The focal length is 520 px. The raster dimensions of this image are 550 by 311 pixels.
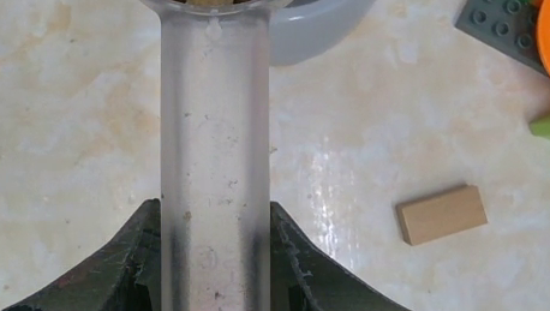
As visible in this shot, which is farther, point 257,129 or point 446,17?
point 446,17

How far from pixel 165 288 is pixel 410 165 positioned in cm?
25.6

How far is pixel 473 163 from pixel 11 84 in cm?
29.8

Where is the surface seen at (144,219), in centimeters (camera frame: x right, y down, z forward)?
(-3.1, 1.5, 12.3)

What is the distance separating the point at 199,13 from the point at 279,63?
0.716 ft

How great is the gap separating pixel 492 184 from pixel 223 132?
0.282 metres

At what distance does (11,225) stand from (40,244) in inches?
0.85

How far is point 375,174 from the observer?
1.111 feet

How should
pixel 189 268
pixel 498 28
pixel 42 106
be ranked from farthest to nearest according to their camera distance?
pixel 498 28 > pixel 42 106 > pixel 189 268

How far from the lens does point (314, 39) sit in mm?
308

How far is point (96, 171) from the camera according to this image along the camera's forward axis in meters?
0.316

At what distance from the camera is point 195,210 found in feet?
0.361

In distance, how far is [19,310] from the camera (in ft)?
0.240

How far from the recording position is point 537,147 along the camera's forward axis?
0.352 meters

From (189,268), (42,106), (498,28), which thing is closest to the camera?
(189,268)

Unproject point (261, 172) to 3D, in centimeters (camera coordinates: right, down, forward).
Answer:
(-0.3, 0.4, 11.3)

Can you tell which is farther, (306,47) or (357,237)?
(357,237)

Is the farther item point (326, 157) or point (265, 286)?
point (326, 157)

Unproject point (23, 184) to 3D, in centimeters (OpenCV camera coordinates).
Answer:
(-15.7, 1.8, 31.1)

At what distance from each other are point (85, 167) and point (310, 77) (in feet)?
0.499

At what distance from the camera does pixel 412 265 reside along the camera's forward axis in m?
0.342

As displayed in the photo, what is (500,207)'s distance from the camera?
34.9 cm

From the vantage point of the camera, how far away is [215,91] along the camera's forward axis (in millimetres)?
112
